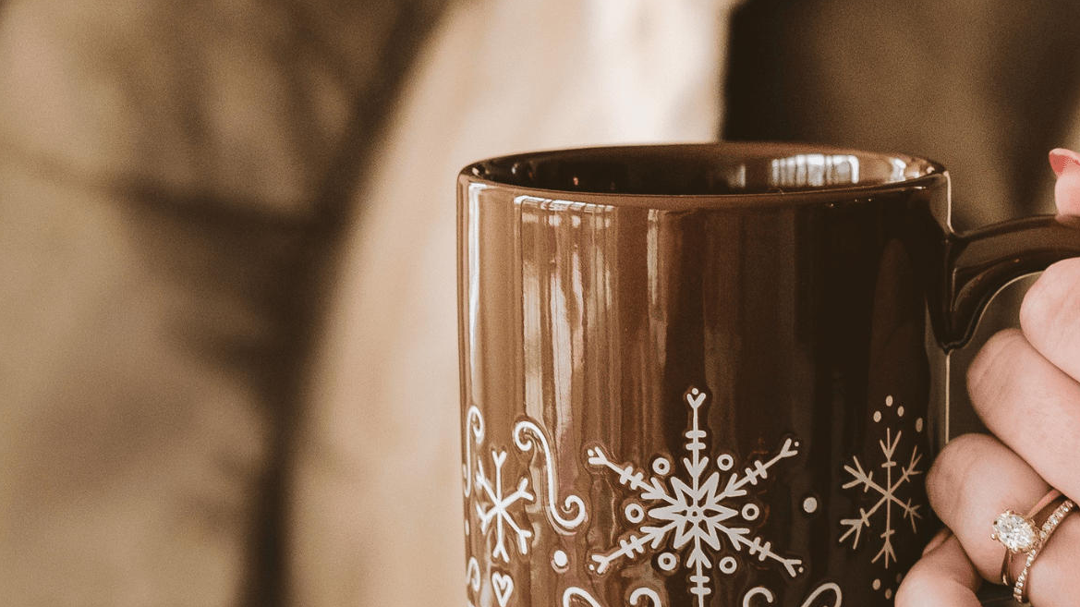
the mug rim @ x=715, y=154 longest visible dimension - 9.1 cm
